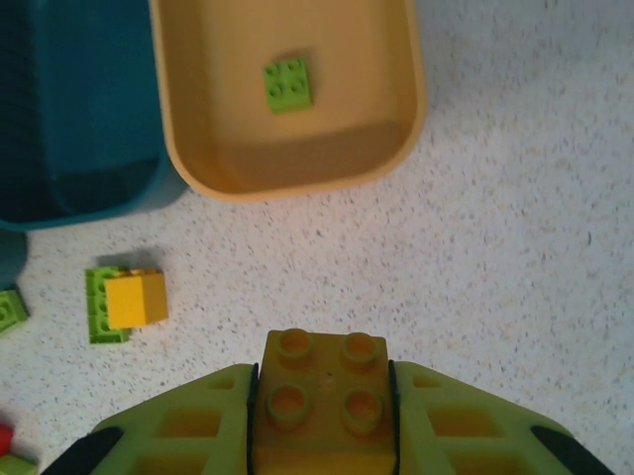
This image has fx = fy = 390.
Pixel [74, 355] is farther from the camera than pixel [568, 413] by 67 millimeters.
Pixel [0, 364] is farther from the camera than the orange tub at [416, 89] by 123 millimeters.
Pixel [572, 422] is farther from the camera than pixel [343, 421] by 189 millimeters.
Seen from the camera, pixel [205, 231] lies at a depth of 316 millimeters.
The estimated distance from pixel [0, 364] to the orange tub at [416, 89] is 417 millimeters.
